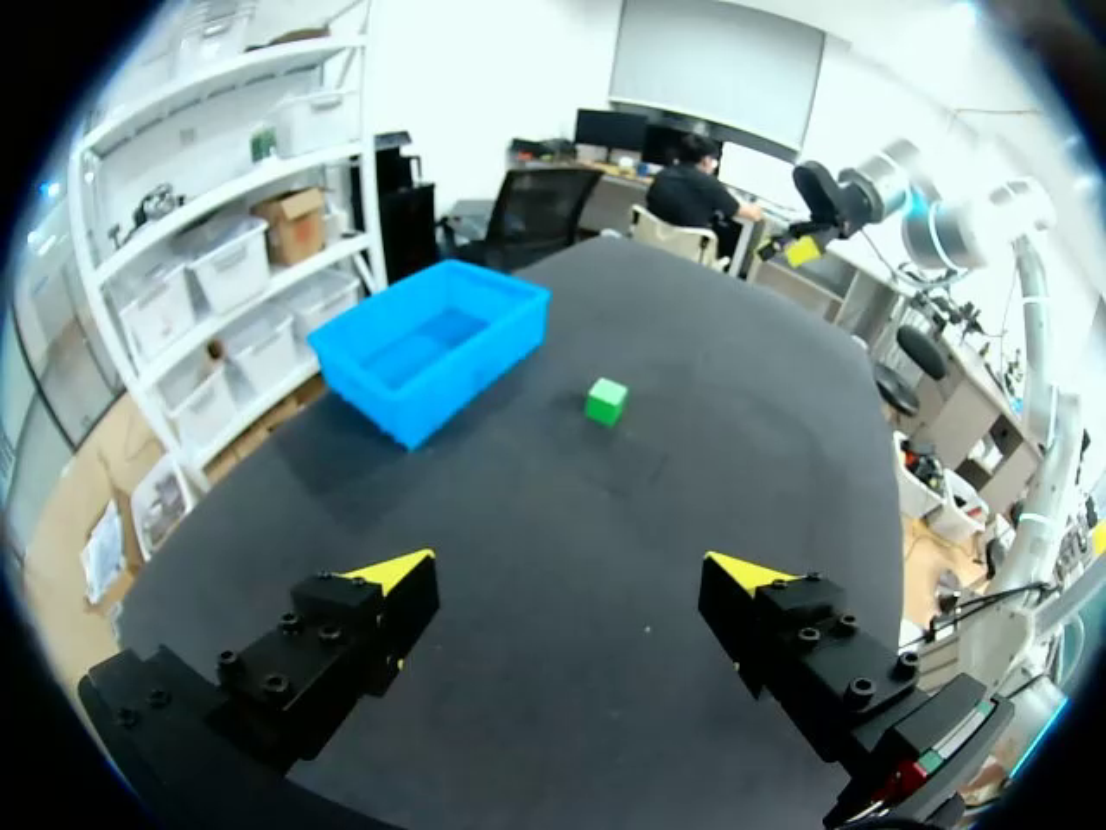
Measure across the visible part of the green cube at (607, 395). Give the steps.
Physical span ~ 4.1 cm
Edge pixels: (598, 420), (613, 382)
Span in the image = sqrt((613 - 598)**2 + (420 - 382)**2) = 41 px
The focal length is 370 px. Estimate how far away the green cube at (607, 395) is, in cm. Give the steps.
Distance = focal length * physical span / span in the image = 370 * 4.1 / 41 = 37.0 cm
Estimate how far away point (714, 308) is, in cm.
59.5
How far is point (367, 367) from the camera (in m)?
0.373
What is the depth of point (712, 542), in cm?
28.0
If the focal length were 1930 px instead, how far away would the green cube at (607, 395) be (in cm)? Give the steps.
Distance = focal length * physical span / span in the image = 1930 * 4.1 / 41 = 193.0 cm
